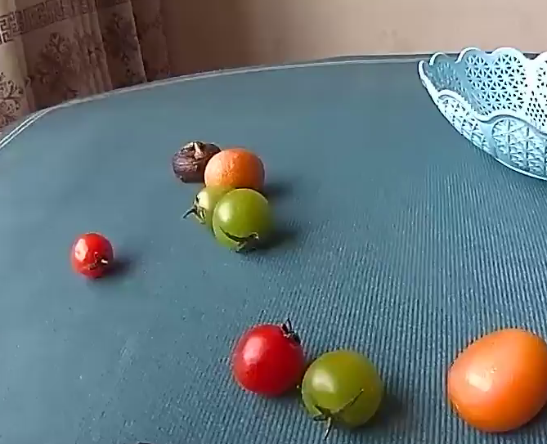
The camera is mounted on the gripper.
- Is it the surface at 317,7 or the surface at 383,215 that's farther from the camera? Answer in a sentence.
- It would be the surface at 317,7.
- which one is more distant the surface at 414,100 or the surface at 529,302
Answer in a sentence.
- The surface at 414,100 is farther.
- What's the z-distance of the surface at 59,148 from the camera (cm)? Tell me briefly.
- 53.0 cm, roughly.
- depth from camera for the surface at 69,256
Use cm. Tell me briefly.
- Somewhere near 32.5 cm.
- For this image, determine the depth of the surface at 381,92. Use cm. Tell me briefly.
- Approximately 51.2 cm.
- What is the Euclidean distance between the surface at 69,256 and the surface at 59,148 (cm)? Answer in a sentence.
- It's about 25.3 cm.
